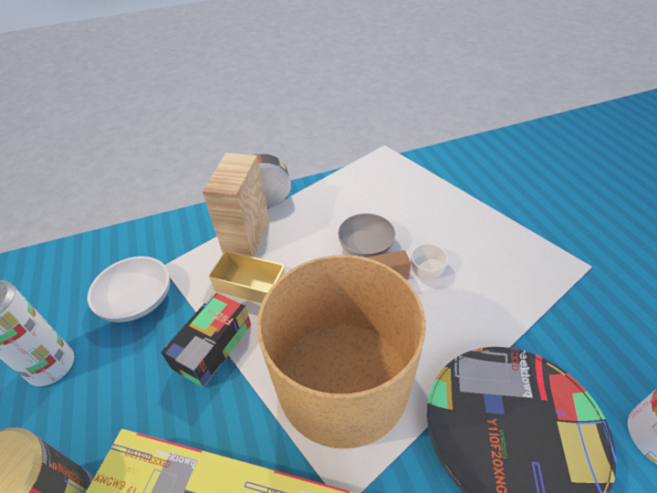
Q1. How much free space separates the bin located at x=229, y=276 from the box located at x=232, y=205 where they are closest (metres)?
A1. 0.013 m

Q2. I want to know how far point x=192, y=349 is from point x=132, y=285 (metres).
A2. 0.175 m

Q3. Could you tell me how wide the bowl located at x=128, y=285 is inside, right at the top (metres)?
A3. 0.094 m

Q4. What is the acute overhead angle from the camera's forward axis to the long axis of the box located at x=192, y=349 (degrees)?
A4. 31°

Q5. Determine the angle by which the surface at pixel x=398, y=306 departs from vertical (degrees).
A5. 1°

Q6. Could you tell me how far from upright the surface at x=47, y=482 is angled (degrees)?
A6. 0°

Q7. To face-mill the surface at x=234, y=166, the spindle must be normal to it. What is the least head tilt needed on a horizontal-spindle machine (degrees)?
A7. 90°

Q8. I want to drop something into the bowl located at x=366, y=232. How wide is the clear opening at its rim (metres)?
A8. 0.078 m

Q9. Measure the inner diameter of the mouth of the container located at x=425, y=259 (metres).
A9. 0.045 m

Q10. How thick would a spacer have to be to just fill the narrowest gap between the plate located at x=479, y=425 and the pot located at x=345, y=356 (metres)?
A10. 0.019 m

